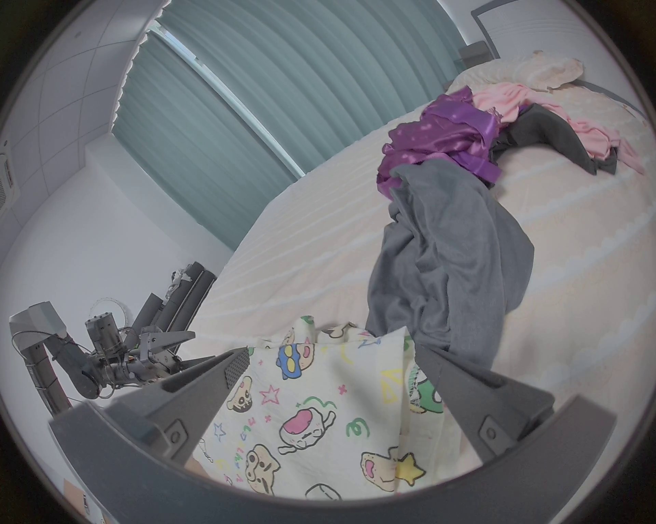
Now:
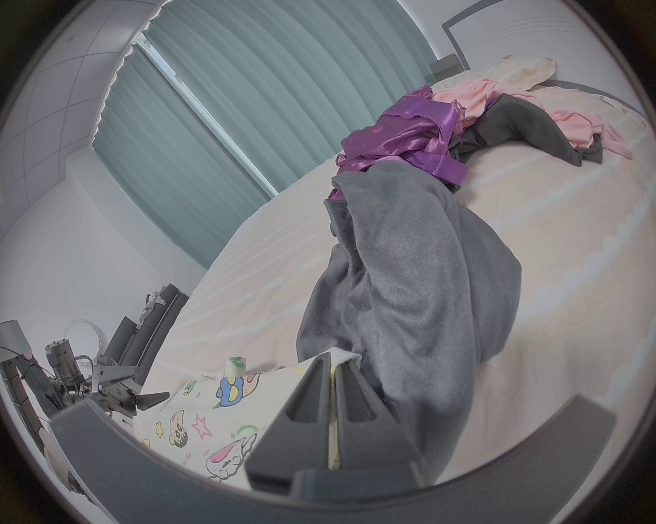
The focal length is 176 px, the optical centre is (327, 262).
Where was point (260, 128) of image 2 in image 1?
[286, 109]
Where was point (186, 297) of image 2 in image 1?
[211, 274]
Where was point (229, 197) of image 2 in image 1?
[256, 177]
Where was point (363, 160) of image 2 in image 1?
[412, 152]
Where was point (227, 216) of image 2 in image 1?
[252, 196]
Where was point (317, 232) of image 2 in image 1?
[362, 213]
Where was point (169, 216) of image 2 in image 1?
[195, 196]
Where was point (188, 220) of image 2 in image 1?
[214, 200]
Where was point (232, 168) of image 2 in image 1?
[258, 149]
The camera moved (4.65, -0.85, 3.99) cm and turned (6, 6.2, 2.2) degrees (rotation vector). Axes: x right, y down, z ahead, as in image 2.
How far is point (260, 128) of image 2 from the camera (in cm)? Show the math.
Same point in image 1: (286, 109)
Lens distortion: too large to triangulate
Depth by eye: about 114.6 cm
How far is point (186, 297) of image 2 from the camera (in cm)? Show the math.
Same point in image 1: (211, 274)
Lens distortion: too large to triangulate
Depth by eye: about 181.9 cm
